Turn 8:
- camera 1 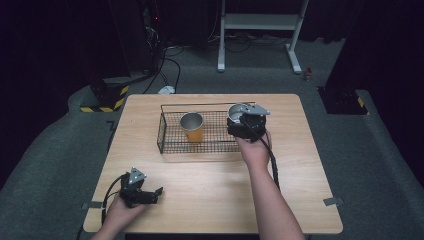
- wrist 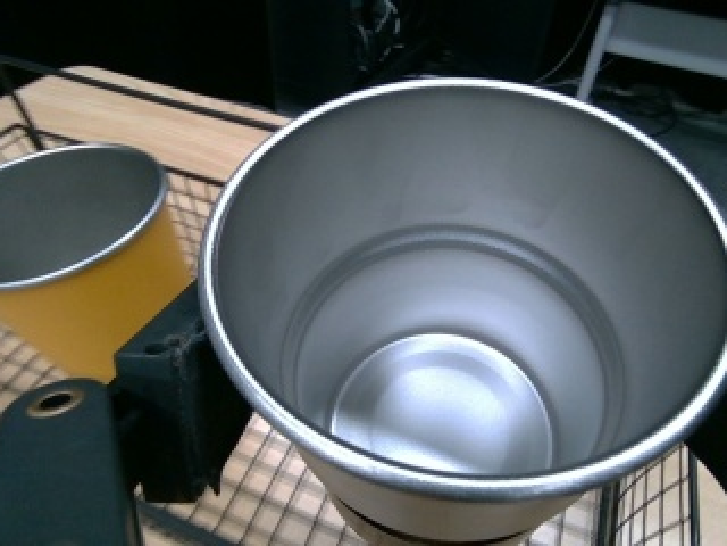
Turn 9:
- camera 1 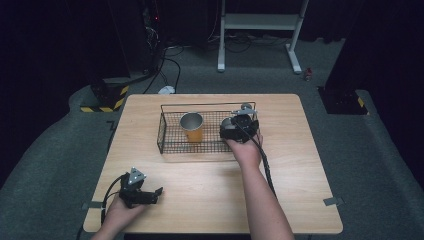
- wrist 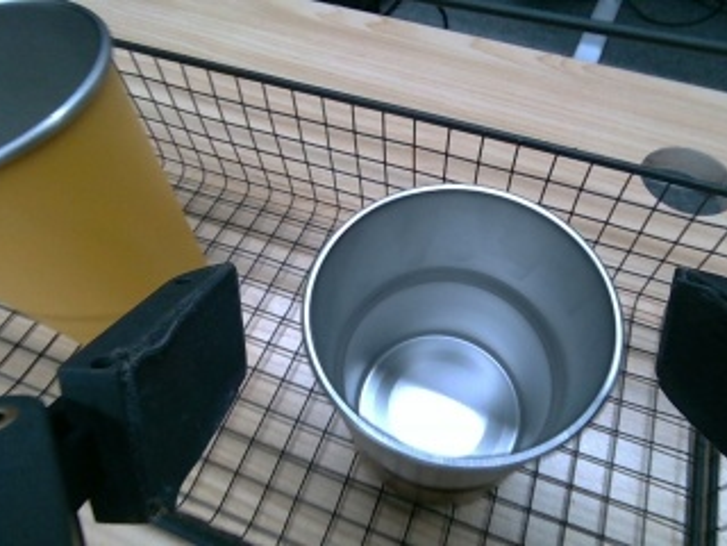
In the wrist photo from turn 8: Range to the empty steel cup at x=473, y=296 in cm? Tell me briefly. Roughly 11.6 centimetres.
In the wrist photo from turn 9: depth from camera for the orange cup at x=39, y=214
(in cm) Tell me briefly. Maybe 13.6 centimetres.
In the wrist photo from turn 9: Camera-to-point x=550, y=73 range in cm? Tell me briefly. The camera is 30.3 centimetres from point x=550, y=73.
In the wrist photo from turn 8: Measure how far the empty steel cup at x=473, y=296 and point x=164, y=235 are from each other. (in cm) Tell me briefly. Just about 13.6 centimetres.
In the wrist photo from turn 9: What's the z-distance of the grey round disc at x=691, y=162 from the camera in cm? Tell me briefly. About 25.3 centimetres from the camera.
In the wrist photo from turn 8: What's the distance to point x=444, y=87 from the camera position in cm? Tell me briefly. 8.6 centimetres.
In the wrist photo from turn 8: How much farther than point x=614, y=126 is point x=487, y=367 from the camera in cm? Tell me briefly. Point x=487, y=367 is 4.0 centimetres farther back.
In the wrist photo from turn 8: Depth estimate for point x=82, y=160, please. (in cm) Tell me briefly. I'd say 22.8 centimetres.
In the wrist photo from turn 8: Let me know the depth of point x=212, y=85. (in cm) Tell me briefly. Roughly 138.6 centimetres.
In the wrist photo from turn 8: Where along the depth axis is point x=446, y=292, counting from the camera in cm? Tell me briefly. About 11.6 centimetres.
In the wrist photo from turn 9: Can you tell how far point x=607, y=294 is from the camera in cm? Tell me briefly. 12.1 centimetres.
